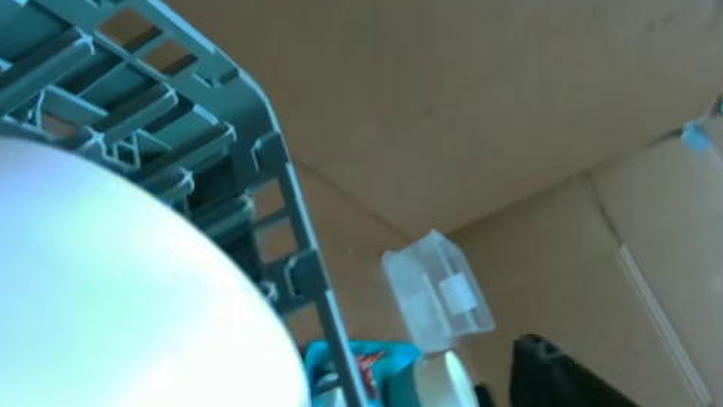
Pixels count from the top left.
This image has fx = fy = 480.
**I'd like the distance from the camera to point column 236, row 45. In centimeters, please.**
45.5 centimeters

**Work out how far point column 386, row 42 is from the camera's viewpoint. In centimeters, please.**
51.5 centimeters

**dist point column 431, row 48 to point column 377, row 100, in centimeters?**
10.0 centimeters

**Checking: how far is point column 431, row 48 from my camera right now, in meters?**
0.546 meters

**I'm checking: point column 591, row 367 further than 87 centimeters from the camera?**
Yes

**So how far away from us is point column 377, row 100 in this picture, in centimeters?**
61.1 centimeters

